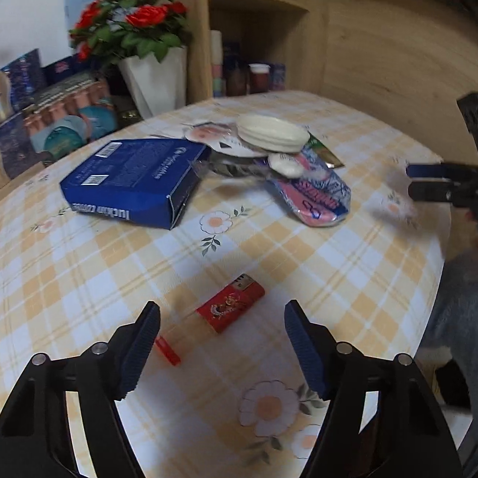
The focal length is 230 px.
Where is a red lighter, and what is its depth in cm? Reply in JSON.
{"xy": [229, 307], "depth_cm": 15.2}
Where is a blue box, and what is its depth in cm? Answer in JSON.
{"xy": [134, 184], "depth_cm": 19.6}
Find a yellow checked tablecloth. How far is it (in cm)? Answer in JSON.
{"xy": [38, 275], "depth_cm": 18.0}
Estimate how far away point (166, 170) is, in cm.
20.7
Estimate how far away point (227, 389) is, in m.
0.12
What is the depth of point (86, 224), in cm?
22.5
